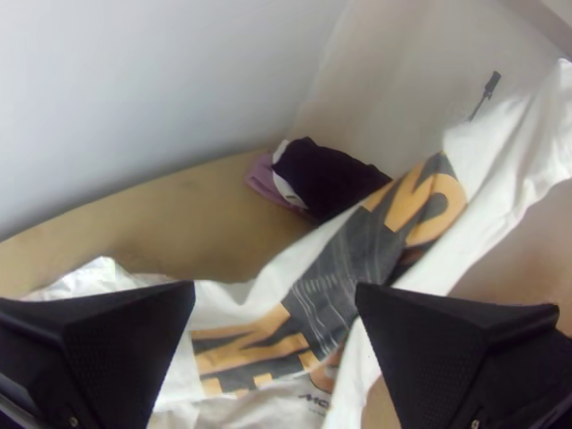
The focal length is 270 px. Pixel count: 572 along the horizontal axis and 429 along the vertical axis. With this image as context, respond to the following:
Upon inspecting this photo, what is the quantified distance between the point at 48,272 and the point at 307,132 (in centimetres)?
108.6

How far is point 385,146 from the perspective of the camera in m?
1.733

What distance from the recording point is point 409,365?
0.215ft

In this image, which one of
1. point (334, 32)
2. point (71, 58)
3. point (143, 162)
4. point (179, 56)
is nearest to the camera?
point (71, 58)

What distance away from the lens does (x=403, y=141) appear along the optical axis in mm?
1647

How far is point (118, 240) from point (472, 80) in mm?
1819

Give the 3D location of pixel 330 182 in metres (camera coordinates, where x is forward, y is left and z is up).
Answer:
(0.526, -0.087, 0.063)

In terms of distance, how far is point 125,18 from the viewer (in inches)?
12.03

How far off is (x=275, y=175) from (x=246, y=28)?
362mm

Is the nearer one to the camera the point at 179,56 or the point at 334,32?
the point at 179,56

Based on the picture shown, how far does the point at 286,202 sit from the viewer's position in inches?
22.72

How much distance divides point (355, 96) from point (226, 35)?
97.5 cm

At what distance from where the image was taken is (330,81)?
3.336 ft

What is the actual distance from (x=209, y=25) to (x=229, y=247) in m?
0.448

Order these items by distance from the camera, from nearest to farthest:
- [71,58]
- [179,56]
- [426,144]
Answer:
[71,58] → [179,56] → [426,144]

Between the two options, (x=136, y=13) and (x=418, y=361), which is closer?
(x=418, y=361)

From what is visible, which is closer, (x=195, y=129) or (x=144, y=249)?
(x=144, y=249)

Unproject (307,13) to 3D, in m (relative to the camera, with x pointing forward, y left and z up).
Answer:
(0.639, -0.068, 0.582)

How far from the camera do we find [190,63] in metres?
0.489

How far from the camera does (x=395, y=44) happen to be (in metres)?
1.257

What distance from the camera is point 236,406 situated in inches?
10.12

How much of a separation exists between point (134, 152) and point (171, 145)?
0.342 ft

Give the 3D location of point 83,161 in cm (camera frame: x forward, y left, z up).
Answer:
(41.7, 39.0, 10.5)
